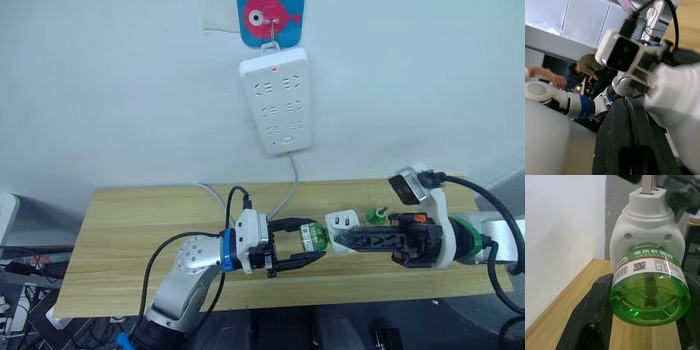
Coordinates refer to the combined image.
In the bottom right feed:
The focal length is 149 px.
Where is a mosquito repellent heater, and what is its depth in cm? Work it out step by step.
Position in the image: (644, 231)
Edges: (649, 194), (650, 325)
Span in the image = √((650 − 649)² + (325 − 194)²) = 131 px
True span ≈ 7.8 cm
Distance from the camera = focal length × true span / span in the image = 149 × 7.8 / 131 = 8.9 cm
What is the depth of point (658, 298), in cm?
7.4
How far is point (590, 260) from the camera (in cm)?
57.3
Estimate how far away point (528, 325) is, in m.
0.277
